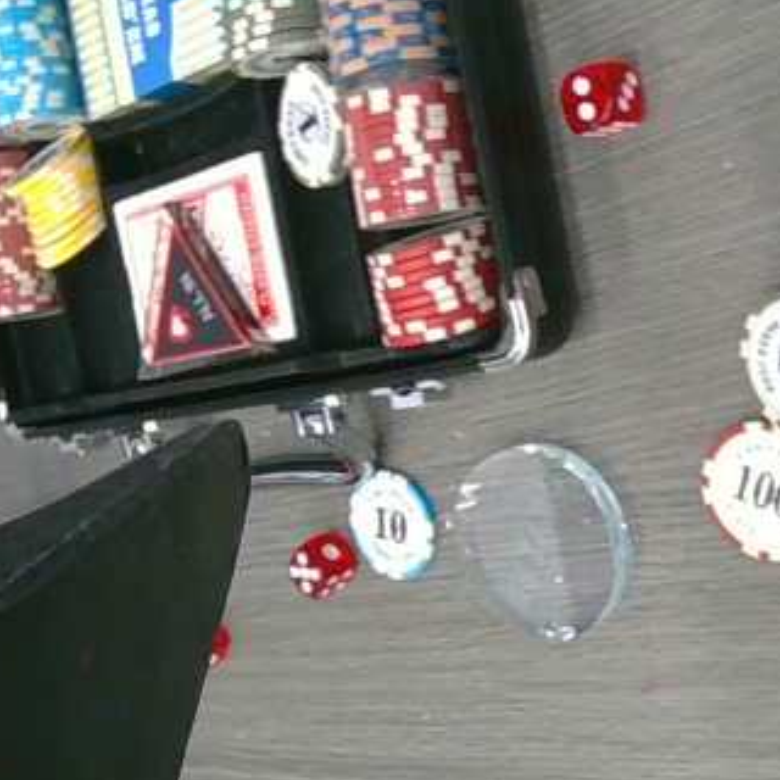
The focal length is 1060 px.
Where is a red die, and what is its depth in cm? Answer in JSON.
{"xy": [605, 86], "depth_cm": 29.1}
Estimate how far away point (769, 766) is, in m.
0.309
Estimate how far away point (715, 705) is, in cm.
31.7
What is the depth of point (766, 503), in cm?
29.4
